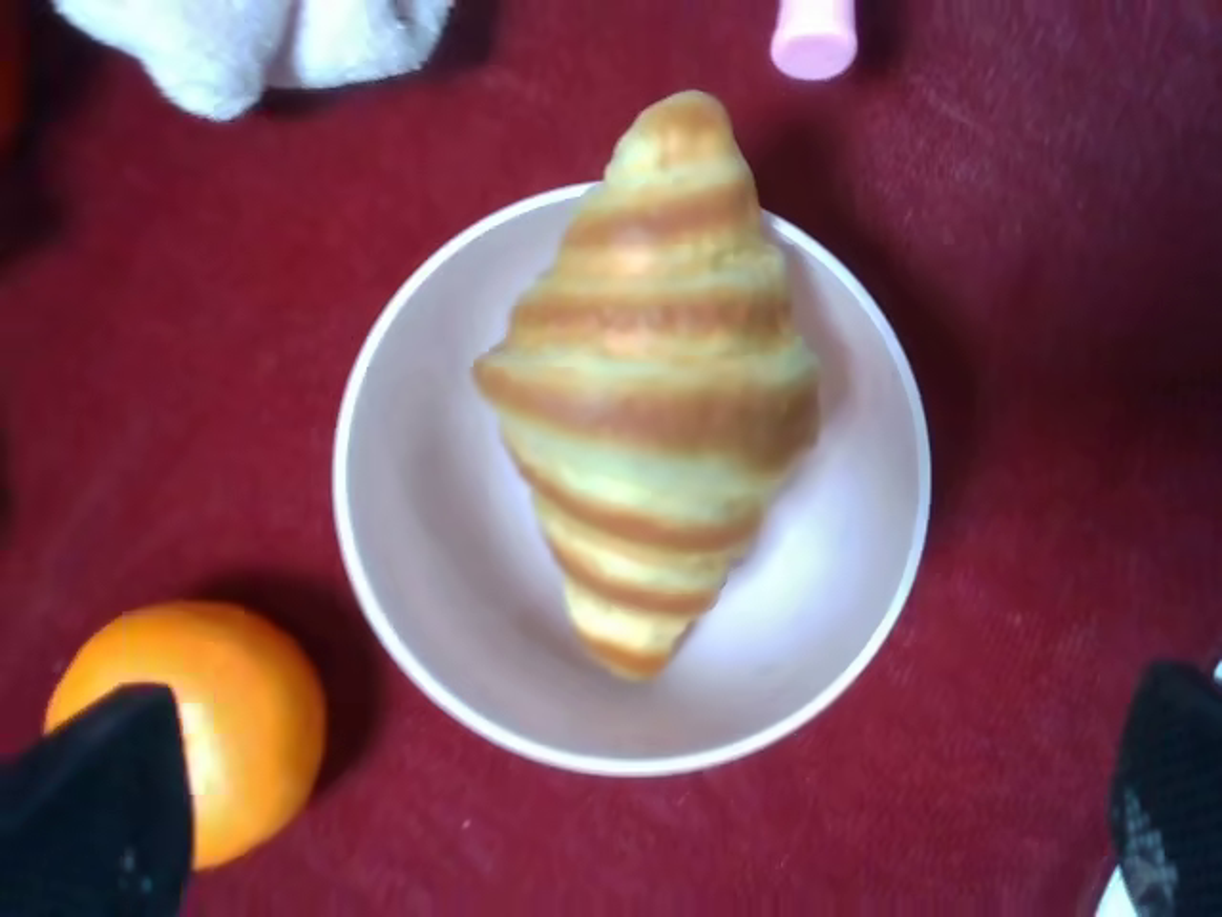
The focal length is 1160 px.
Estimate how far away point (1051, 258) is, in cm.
35.9
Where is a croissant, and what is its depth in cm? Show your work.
Position in the image: (652, 377)
Edge pixels: (506, 448), (795, 332)
Size in pixels = √((795 − 506)² + (448 − 332)²) = 311 px
Real size ≈ 7.5 cm
Distance from the camera = focal length × real size ÷ size in pixels = 1160 × 7.5 ÷ 311 = 28.0 cm
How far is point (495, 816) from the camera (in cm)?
35.7
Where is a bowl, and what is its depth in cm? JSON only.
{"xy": [451, 572], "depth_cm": 32.6}
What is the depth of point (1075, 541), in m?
0.357
